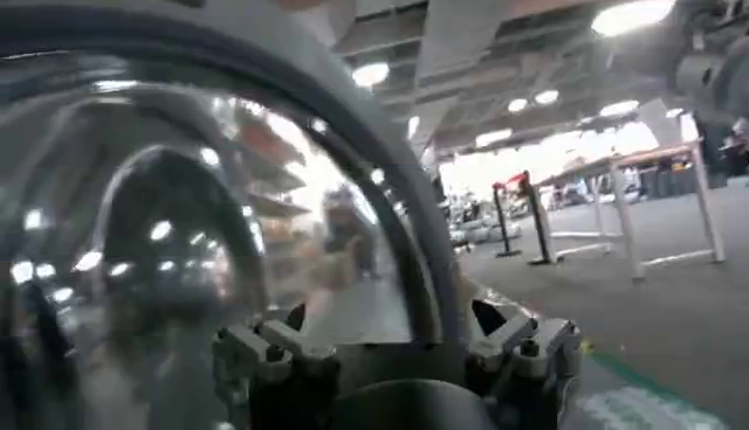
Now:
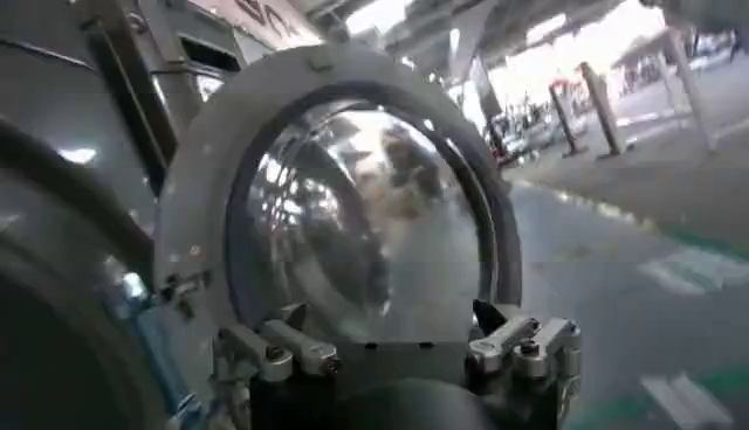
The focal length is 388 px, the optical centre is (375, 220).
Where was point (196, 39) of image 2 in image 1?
out of view
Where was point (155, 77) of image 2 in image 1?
out of view
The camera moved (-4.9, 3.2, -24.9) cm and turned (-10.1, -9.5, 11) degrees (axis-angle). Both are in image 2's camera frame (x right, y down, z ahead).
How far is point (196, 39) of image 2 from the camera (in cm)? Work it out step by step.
In image 1: out of view, so can't triangulate
Depth: about 60.1 cm
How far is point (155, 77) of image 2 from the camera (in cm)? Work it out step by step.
In image 1: out of view, so can't triangulate
Depth: about 49.4 cm
